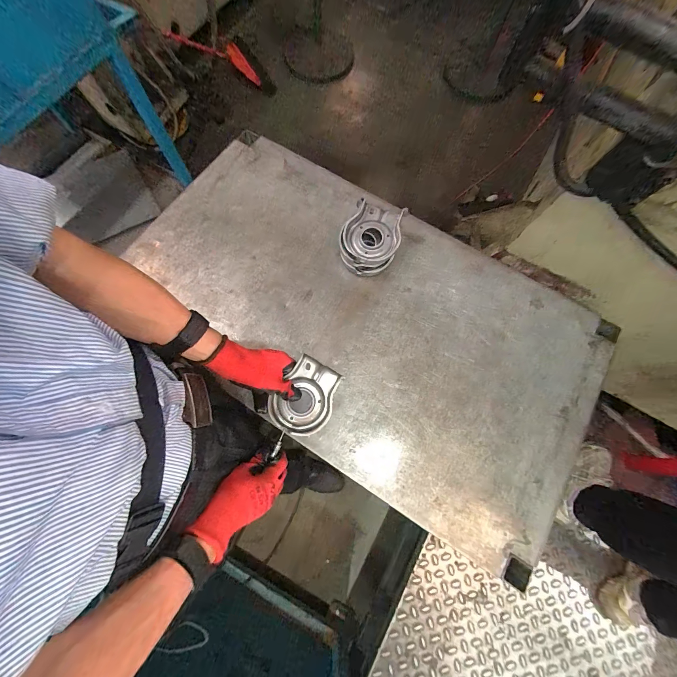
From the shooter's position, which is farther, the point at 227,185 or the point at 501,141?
the point at 227,185

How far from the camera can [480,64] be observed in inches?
13.39

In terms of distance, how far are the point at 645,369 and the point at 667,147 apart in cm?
59.8

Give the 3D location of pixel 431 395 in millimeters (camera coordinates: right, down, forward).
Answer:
(164, 100, 515)

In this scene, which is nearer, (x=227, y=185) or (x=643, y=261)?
(x=643, y=261)

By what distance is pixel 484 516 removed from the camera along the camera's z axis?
1.516 feet

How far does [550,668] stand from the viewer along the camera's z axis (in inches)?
29.74

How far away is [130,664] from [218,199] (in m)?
0.701

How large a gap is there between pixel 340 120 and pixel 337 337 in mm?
1839

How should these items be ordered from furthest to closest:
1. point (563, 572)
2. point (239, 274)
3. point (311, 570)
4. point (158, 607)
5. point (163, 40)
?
point (163, 40), point (311, 570), point (563, 572), point (239, 274), point (158, 607)

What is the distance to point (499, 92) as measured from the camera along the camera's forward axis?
368mm

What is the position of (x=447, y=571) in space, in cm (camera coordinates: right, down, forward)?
(30.6, 65.4, 82.1)

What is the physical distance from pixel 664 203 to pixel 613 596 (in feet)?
3.377

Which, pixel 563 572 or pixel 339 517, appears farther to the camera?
pixel 339 517

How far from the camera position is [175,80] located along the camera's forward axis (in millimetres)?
1474

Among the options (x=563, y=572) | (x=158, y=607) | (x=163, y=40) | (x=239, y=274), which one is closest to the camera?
(x=158, y=607)

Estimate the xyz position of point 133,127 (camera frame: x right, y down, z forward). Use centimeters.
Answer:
(-100.2, -102.9, 142.5)

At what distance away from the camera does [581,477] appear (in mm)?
820

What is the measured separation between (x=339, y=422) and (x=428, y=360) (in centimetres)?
19.7

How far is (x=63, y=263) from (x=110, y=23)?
3.419 feet

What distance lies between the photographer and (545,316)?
1.852ft

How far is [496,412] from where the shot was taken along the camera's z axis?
1.677 ft

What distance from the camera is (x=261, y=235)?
0.606 m
